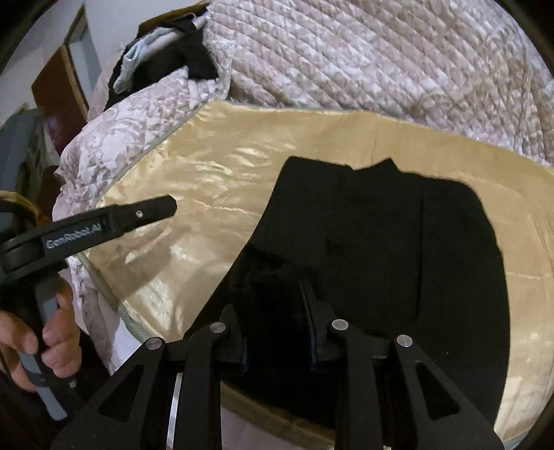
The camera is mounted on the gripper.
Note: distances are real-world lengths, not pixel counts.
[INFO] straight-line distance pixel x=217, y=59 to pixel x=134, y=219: 539 mm
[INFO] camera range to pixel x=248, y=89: 451 mm
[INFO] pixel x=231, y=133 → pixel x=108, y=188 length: 258 mm
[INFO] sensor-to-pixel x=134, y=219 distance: 121 mm
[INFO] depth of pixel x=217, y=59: 412 mm
